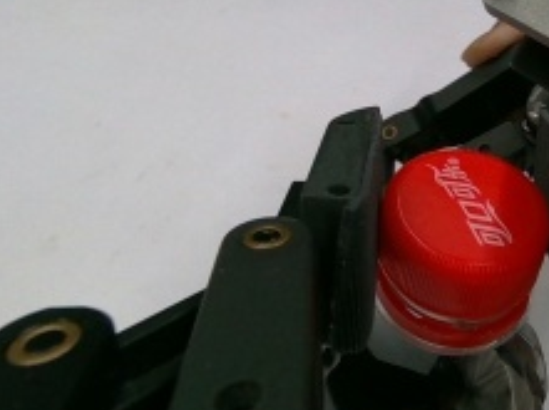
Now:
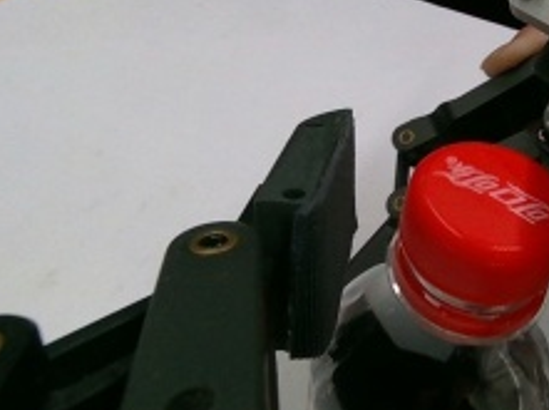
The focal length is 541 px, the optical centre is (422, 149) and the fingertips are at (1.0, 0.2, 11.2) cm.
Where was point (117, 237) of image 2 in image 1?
[116, 205]
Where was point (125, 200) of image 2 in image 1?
[123, 169]
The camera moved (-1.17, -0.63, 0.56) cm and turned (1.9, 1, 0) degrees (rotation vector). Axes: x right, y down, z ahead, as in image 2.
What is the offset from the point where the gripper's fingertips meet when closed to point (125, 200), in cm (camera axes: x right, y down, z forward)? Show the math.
In image 1: (123, 169)
Lens distortion: small
With the camera's turn undone = (123, 169) rotated by (-1.9, -1, 0) degrees = (110, 187)
Shift in x = 110 - 125 = -15 px
Pixels from centre = 110 - 422 = -312 px
Depth = (focal length * move right - pixels from centre * move ahead) / shift = (541 * (-1.17) - (-312) * 0.56) / (-15) = (-632.97 - (-174.72)) / (-15) = -458.25 / (-15) = 30.6 cm
Right of the camera ~ -17.0 cm
Down from the camera ~ 2.9 cm
Offset = (right, down, depth) - fingertips = (-17.0, 2.9, 30.6) - (1.0, 0.2, 11.2) = (-18.0, 2.7, 19.4) cm
Between the fingers? no
